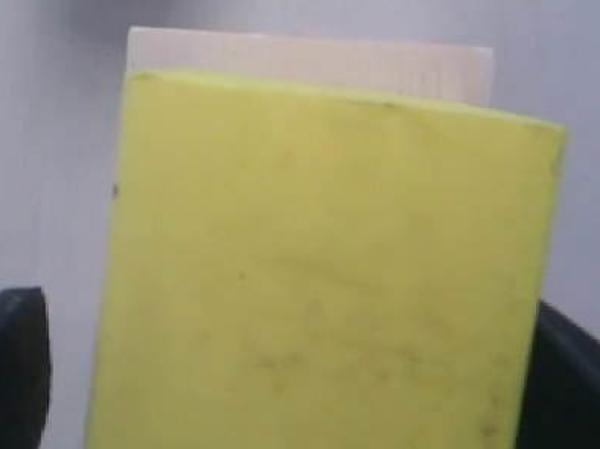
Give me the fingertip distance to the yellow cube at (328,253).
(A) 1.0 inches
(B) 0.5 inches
(A) 1.0 inches
